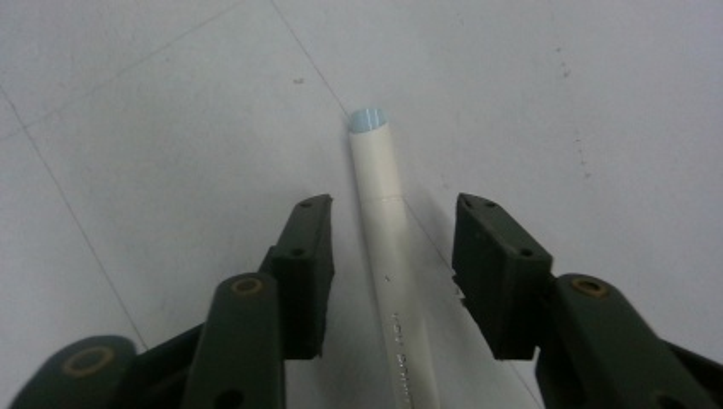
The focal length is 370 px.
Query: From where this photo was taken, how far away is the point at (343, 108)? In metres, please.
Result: about 0.12 metres
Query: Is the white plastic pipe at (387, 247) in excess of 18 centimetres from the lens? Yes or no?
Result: no
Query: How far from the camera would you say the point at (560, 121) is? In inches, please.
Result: about 5 inches
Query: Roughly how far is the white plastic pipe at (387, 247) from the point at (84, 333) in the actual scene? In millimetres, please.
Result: about 100 millimetres
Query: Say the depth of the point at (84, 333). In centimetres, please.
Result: about 12 centimetres
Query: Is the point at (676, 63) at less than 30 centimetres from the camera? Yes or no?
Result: yes
